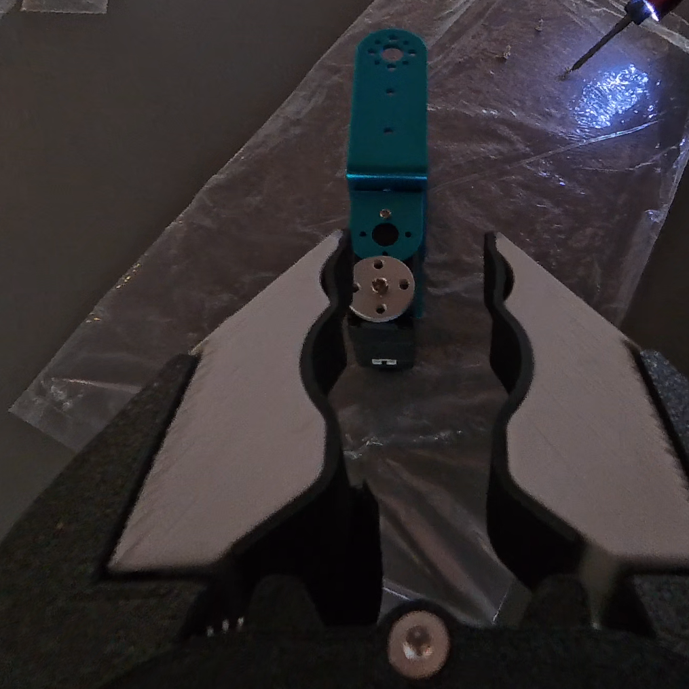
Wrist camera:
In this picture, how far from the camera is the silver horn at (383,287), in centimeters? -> approx. 15.5 centimeters
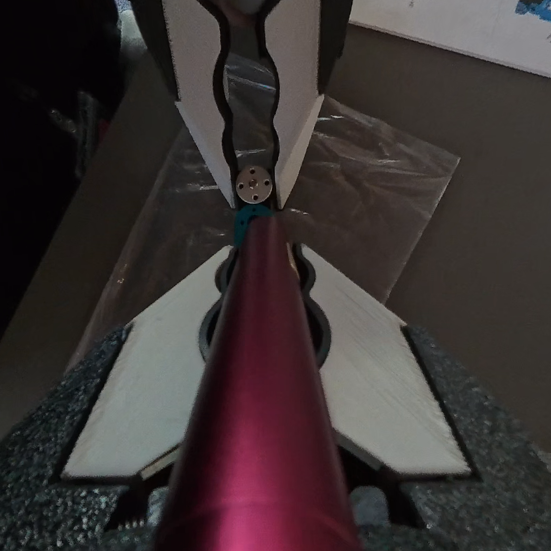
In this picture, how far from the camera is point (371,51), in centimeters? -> approx. 26.0 centimeters
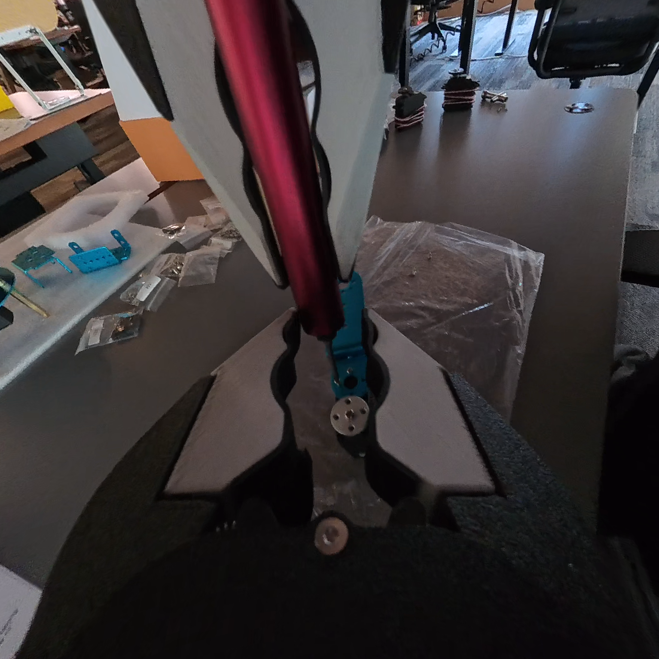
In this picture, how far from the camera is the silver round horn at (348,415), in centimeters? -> approx. 15.1 centimeters
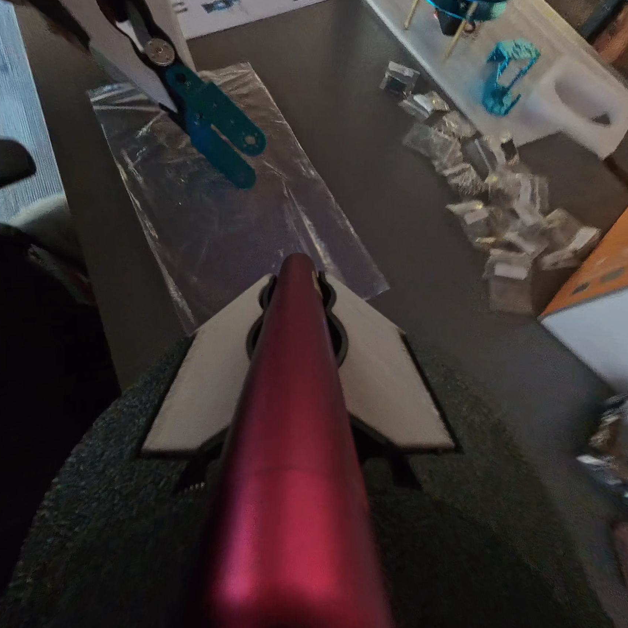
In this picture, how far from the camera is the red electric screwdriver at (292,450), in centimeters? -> approx. 4.4 centimeters
